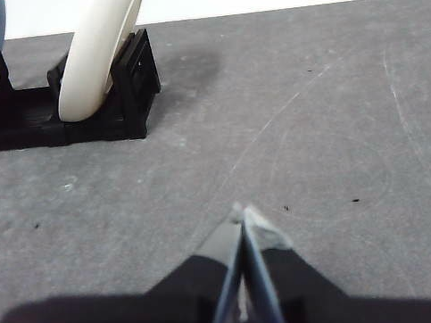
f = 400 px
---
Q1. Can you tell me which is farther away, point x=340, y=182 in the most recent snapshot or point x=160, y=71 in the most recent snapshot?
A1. Point x=160, y=71 in the most recent snapshot

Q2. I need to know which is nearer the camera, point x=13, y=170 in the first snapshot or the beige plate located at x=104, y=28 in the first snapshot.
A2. The beige plate located at x=104, y=28 in the first snapshot

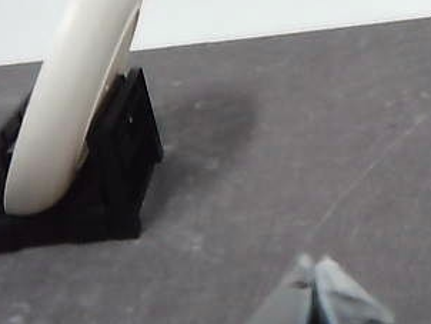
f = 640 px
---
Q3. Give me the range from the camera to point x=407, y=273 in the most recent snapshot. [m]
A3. 0.352 m

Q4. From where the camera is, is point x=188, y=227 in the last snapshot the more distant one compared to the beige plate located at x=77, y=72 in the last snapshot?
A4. Yes

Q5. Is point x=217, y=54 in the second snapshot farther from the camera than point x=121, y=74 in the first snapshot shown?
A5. Yes

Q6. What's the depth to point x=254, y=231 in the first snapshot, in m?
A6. 0.112 m

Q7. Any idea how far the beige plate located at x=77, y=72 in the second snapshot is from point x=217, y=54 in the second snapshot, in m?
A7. 0.390 m

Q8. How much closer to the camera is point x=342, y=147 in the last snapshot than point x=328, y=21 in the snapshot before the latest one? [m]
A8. 0.131 m

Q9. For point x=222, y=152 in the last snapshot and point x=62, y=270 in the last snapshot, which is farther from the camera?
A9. Point x=222, y=152 in the last snapshot

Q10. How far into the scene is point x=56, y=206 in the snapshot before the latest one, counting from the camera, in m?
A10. 0.346 m

